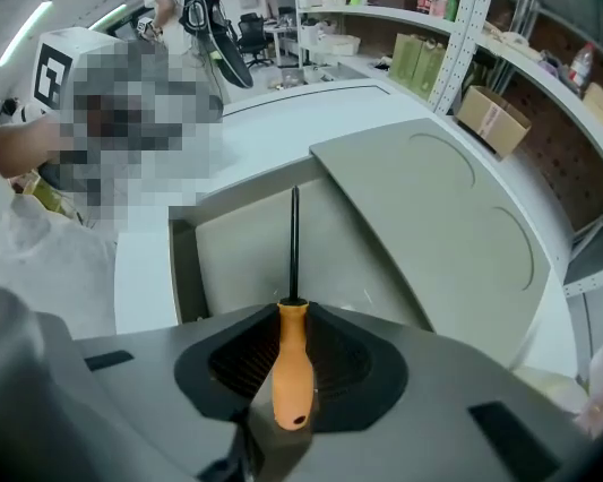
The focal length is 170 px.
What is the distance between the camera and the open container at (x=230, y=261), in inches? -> 5.8 in
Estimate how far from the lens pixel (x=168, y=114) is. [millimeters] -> 97 mm
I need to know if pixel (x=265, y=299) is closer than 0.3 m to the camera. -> yep
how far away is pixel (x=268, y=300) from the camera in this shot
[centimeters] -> 13.6 cm
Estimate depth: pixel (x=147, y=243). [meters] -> 0.162 m
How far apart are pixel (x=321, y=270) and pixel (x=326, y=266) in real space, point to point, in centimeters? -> 0.5 cm
